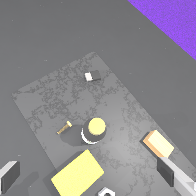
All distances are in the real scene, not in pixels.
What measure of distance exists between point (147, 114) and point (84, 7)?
1.443 ft

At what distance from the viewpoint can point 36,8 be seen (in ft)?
1.599

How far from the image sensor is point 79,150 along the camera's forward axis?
1.099 feet

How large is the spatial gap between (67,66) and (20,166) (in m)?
0.274

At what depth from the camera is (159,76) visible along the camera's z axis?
1.498 feet

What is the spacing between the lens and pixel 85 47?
45.6 centimetres

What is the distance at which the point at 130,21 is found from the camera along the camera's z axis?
534 mm

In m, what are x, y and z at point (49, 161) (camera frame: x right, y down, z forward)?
(-0.109, 0.143, 0.318)

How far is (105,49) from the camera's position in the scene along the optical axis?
46.5 cm

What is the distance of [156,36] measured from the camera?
52.6cm

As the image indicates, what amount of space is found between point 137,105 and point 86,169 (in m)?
0.217

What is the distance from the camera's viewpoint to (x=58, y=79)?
0.396 metres

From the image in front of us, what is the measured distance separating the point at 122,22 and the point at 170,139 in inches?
16.82

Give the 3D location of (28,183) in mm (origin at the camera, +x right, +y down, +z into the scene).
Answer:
(-145, 179, 297)

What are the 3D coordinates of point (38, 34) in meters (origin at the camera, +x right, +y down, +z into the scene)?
(-0.188, -0.200, 0.446)

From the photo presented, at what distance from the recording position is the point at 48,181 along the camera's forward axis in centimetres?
30.4

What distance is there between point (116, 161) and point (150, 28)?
48.6cm
